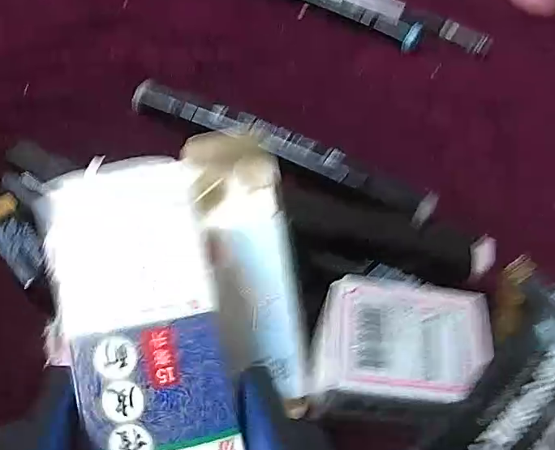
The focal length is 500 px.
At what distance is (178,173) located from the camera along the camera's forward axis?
12.4cm

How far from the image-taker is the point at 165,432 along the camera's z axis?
0.094 meters

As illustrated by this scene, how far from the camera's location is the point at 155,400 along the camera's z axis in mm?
96

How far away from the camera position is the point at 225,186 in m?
0.144

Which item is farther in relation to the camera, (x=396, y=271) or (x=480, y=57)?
(x=480, y=57)

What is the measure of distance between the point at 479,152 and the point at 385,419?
0.152m

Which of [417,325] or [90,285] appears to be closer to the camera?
[90,285]

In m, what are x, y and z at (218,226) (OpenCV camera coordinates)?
(-0.016, 0.000, 0.137)

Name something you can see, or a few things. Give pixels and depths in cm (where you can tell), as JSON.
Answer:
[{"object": "black packet", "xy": [538, 413]}, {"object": "barcode box", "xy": [404, 344], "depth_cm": 13.4}]

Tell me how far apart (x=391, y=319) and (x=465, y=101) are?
6.95 inches

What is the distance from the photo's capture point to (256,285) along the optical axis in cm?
13.3

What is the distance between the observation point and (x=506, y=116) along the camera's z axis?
0.864 feet

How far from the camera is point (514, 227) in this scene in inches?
8.24

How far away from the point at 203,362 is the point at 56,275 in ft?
0.126

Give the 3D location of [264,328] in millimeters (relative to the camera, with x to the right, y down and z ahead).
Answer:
(-3, 27, 130)

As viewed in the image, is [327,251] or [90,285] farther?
[327,251]

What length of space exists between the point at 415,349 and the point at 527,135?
180 mm

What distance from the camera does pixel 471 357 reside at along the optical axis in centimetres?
13.3
